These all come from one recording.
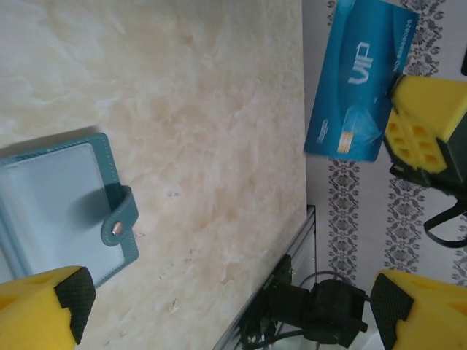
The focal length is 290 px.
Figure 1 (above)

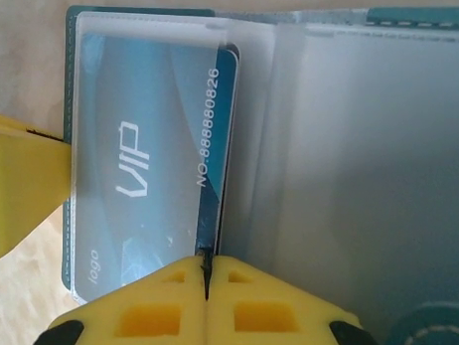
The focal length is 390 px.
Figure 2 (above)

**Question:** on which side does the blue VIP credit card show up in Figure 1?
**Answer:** right

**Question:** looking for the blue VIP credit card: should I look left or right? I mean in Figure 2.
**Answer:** left

